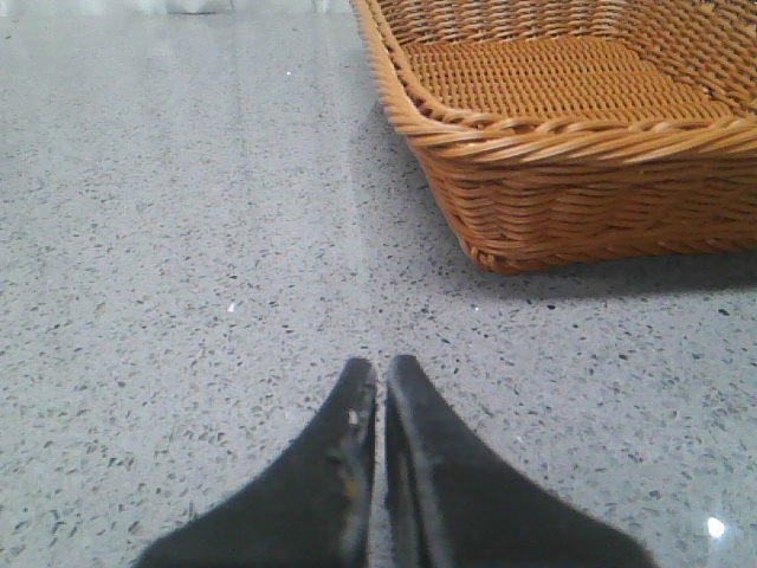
For the fingers to point straight at the brown basket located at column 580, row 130, how much horizontal and vertical travel is needed?
A: left by 6 centimeters and down by 5 centimeters B: right by 6 centimeters and down by 5 centimeters C: left by 6 centimeters and up by 5 centimeters D: right by 6 centimeters and up by 5 centimeters
Answer: D: right by 6 centimeters and up by 5 centimeters
Estimate how much forward motion is left before the fingertips draw even with the brown basket.
A: 12 centimeters B: 7 centimeters C: 20 centimeters D: 4 centimeters
Answer: B: 7 centimeters
